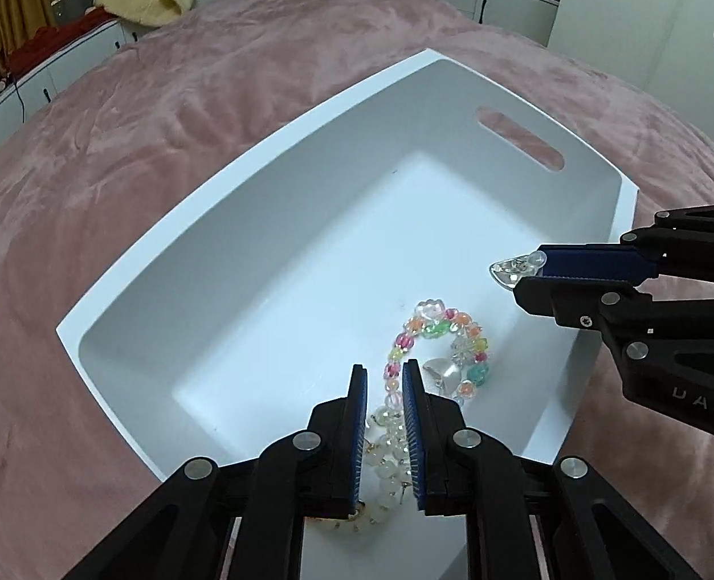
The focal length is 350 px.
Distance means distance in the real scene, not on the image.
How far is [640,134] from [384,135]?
0.46 m

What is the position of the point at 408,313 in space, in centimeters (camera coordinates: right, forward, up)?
(3.4, 22.8, -1.5)

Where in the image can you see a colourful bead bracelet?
(436,329)

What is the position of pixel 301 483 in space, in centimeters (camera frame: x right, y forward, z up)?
(-1.3, 6.9, -4.3)

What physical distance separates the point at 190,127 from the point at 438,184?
0.25 metres

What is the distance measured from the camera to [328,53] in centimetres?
36.7

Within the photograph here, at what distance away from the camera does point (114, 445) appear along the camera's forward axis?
0.17 metres

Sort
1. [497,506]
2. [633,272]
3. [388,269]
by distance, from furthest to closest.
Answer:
[388,269]
[633,272]
[497,506]

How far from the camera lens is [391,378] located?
20.8 centimetres

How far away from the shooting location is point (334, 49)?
0.37 m

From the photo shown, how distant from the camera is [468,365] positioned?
0.21m

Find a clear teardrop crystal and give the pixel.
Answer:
(510,270)

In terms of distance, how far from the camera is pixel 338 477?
0.07 metres

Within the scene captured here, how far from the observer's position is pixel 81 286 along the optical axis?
21.5 centimetres

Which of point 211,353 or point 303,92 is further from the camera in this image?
point 303,92

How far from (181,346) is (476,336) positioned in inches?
7.21

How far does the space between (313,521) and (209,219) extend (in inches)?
6.54

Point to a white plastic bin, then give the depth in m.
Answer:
(262,161), 0.148 m

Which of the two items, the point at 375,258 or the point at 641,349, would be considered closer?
the point at 641,349

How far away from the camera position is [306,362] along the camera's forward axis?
0.21m
